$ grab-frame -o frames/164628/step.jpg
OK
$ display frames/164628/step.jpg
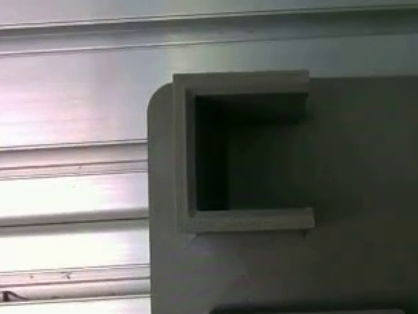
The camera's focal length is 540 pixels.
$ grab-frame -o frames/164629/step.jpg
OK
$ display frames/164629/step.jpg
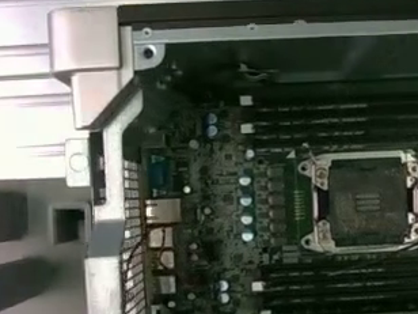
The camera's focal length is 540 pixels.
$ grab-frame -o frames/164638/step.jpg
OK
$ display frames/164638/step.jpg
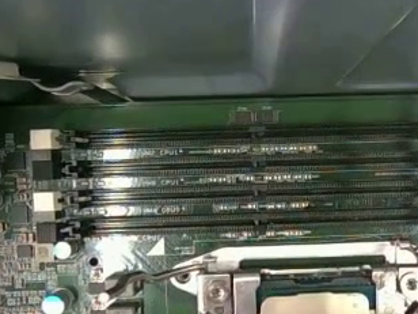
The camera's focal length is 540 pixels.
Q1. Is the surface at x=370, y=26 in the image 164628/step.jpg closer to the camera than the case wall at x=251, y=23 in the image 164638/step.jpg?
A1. No.

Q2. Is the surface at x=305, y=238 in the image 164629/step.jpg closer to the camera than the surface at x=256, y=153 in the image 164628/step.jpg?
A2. No.

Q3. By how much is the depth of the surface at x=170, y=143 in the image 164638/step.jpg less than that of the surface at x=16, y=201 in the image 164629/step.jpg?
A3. 0.230 m.

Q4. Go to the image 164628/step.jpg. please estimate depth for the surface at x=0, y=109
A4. 0.184 m.

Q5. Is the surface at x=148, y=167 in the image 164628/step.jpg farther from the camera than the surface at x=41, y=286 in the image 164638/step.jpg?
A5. No.

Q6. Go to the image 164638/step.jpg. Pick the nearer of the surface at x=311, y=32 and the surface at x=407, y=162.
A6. The surface at x=311, y=32.

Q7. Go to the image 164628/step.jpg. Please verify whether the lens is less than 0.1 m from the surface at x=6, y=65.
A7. No.

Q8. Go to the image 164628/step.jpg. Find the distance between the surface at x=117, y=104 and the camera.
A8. 0.180 m.

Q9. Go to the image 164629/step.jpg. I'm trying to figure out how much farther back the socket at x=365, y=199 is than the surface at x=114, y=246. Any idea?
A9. 0.130 m.

